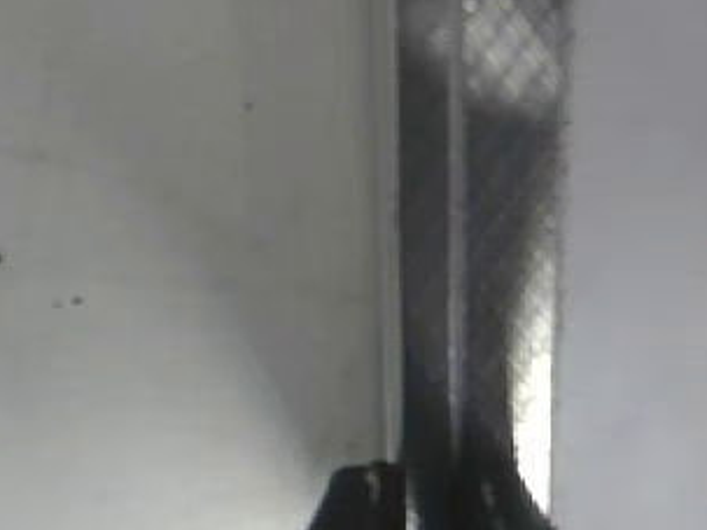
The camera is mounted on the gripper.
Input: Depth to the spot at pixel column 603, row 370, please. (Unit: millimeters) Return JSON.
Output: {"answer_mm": 124}
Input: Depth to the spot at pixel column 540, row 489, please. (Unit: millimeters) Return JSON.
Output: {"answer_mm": 128}
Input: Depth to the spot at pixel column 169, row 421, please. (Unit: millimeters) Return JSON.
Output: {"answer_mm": 124}
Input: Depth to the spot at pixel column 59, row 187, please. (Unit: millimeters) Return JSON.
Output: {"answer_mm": 114}
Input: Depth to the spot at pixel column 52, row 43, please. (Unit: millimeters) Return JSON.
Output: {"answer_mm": 108}
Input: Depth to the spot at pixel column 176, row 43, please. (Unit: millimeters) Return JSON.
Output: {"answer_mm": 110}
